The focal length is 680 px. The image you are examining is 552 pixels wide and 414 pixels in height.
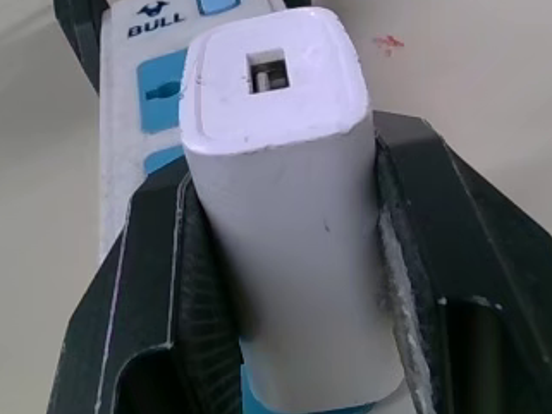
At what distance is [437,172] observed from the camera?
0.244 ft

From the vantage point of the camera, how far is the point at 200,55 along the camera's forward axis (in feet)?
0.292

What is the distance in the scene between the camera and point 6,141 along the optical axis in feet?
0.809

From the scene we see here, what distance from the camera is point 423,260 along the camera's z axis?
0.065 m

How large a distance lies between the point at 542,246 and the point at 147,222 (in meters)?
0.041

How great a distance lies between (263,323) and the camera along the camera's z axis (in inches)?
3.46

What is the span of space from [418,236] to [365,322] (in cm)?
2.5

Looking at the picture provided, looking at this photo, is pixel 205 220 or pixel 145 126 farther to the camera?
pixel 145 126

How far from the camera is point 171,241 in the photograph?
7.2 cm

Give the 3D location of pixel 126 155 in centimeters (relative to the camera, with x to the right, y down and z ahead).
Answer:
(-3.0, -1.0, 13.5)

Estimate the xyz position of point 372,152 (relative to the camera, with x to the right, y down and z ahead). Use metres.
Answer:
(0.011, -0.006, 0.079)

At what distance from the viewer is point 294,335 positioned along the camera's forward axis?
89 millimetres

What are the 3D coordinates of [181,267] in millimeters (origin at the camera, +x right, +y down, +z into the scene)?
(-10, 6, 70)

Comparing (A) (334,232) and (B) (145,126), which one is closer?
(A) (334,232)

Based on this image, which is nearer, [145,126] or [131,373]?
[131,373]

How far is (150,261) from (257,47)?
0.034 m

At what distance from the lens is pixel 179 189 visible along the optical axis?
80 mm

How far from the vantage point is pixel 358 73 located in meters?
0.081

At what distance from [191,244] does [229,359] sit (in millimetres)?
14
